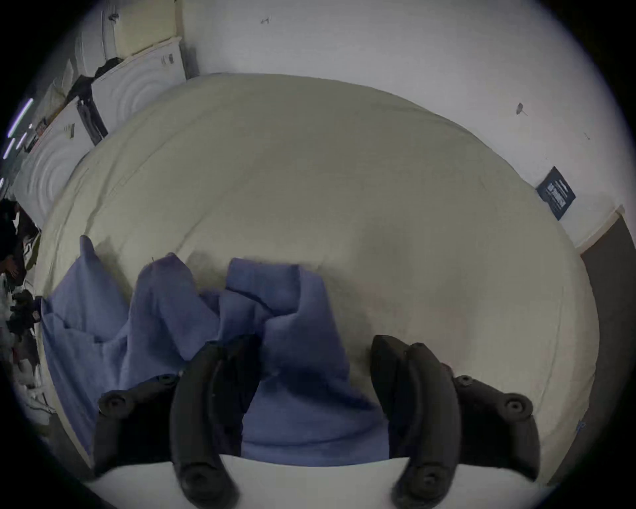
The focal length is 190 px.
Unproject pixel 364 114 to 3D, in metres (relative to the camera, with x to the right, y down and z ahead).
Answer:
(0.085, -0.258, 0.276)

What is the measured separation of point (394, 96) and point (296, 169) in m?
0.51

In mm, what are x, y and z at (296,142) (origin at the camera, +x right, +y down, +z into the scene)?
(-27, -138, 204)

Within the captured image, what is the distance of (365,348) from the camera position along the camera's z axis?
0.11m

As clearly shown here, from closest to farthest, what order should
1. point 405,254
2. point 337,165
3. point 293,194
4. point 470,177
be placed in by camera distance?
point 405,254, point 293,194, point 337,165, point 470,177

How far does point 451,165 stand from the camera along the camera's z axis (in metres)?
0.22

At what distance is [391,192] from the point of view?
17.2cm

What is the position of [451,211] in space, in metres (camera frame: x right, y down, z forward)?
(0.147, -0.048, 0.170)

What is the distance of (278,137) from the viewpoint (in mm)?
208

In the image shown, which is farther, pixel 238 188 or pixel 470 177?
pixel 470 177

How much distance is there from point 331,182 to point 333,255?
0.08 metres

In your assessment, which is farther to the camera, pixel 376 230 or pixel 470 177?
pixel 470 177

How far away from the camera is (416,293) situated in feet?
0.41

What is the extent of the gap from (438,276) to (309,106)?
339 mm

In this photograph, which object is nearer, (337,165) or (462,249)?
(462,249)

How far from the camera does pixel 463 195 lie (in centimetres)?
18.8

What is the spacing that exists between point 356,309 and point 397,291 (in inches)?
1.33

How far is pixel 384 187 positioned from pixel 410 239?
0.207 feet

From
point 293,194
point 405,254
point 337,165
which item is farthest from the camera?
point 337,165

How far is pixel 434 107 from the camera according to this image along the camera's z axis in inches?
15.61

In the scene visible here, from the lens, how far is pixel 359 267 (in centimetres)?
13.3

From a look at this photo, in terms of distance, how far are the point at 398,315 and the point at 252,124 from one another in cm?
30.4

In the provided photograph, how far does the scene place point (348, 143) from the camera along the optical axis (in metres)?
0.21
